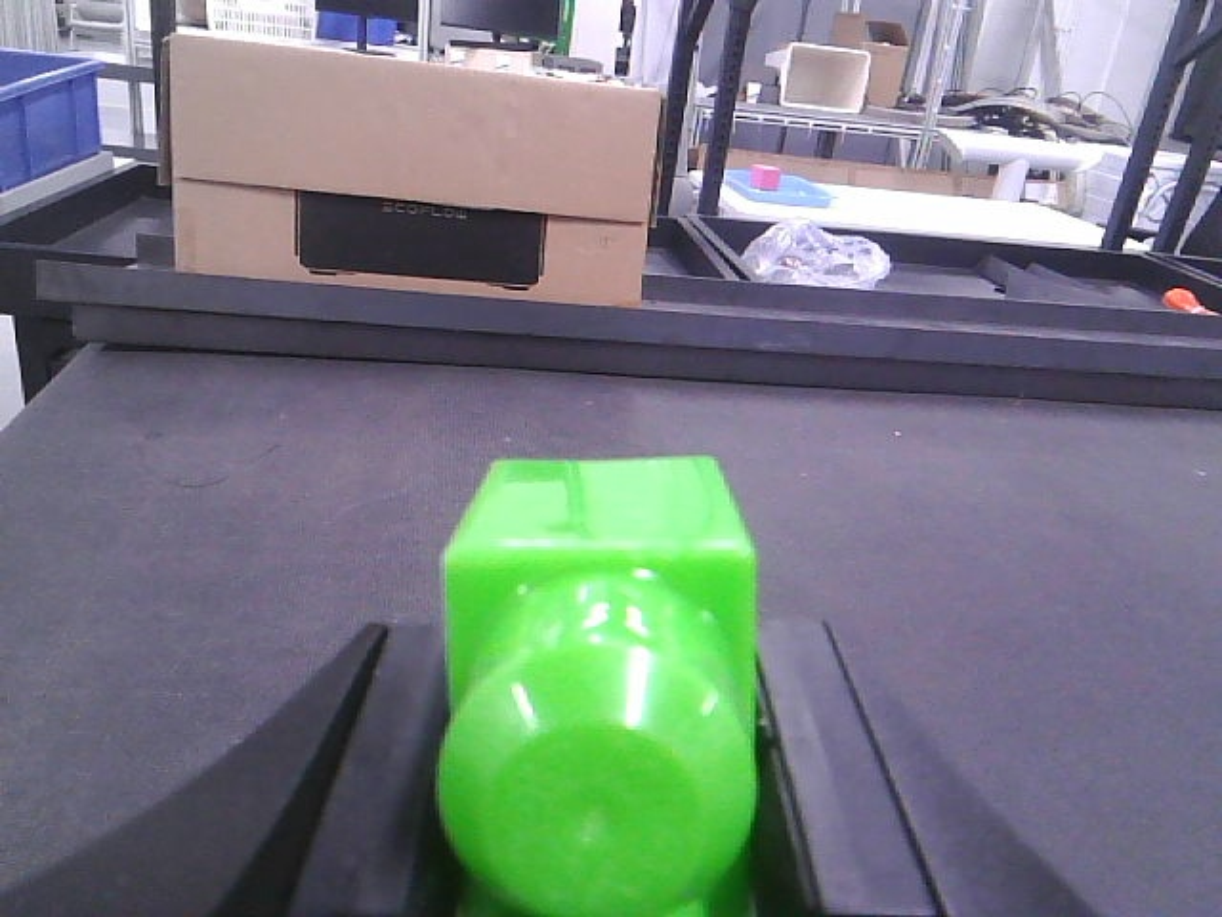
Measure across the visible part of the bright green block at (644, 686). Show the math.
Real size ~ 2.9 cm
Opposite edges: (447, 686), (757, 686)
Size in pixels = 757 - 447 = 310 px
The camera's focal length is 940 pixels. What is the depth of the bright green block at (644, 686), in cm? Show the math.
Distance = focal length * real size / size in pixels = 940 * 2.9 / 310 = 8.8 cm
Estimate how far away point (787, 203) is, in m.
2.142
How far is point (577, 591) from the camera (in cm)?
8.8
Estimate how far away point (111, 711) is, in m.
0.486
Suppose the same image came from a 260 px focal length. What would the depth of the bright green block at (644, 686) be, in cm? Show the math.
Distance = focal length * real size / size in pixels = 260 * 2.9 / 310 = 2.4 cm
